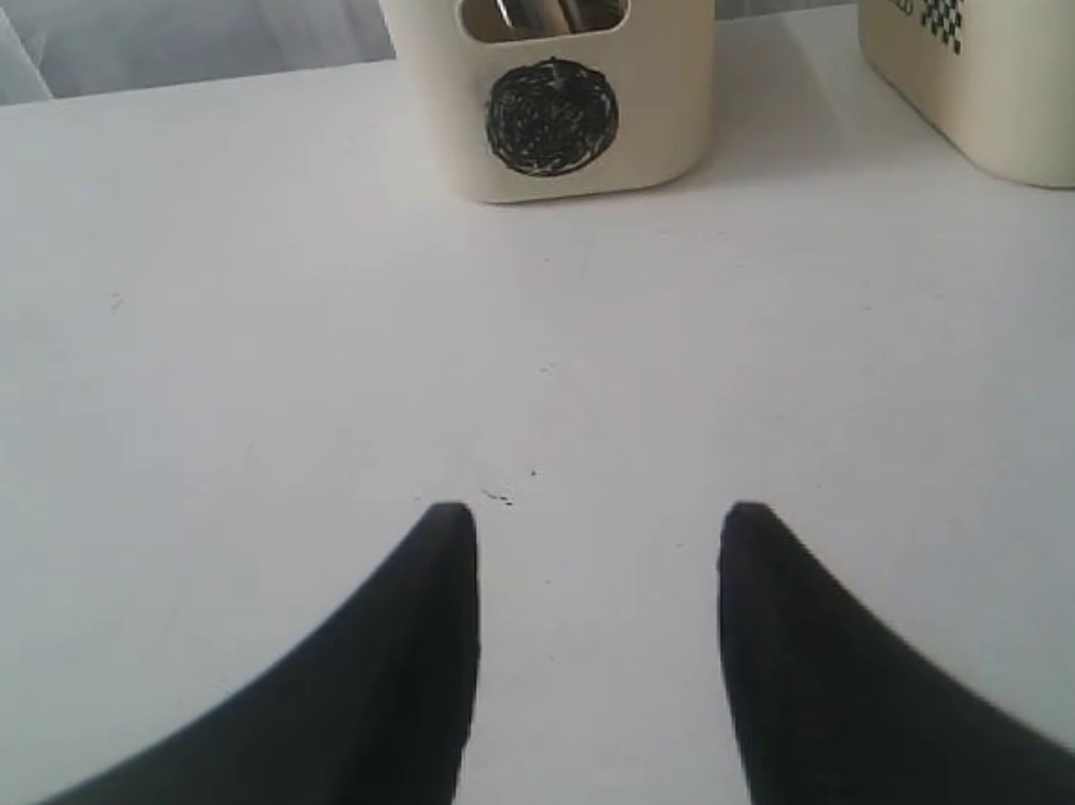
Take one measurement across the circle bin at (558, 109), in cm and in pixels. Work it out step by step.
Actual size ≈ 15.6 cm
Opposite edges: (398, 58), (711, 58)
Apparent size = 711 − 398 = 313 px
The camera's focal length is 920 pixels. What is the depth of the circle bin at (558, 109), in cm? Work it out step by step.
Distance from the camera = focal length × actual size ÷ apparent size = 920 × 15.6 ÷ 313 = 45.9 cm
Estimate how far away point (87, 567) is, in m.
0.33
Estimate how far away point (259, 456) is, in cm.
36.5
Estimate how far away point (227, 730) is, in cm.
7.0
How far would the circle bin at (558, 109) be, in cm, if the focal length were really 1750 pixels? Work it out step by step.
Distance from the camera = focal length × actual size ÷ apparent size = 1750 × 15.6 ÷ 313 = 87.2 cm
